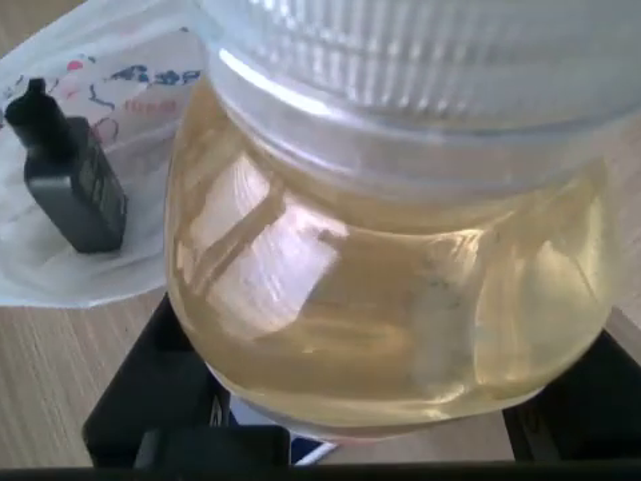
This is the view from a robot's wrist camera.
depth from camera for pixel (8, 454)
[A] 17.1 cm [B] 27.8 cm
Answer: B
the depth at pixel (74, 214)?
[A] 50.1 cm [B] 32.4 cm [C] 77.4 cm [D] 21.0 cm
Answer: B
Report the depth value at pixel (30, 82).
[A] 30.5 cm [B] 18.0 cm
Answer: A
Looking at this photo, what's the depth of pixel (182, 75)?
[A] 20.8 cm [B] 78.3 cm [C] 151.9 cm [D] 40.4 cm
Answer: D
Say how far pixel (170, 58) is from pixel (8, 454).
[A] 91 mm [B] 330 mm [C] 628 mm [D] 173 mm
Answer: B
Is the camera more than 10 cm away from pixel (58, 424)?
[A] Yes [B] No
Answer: A
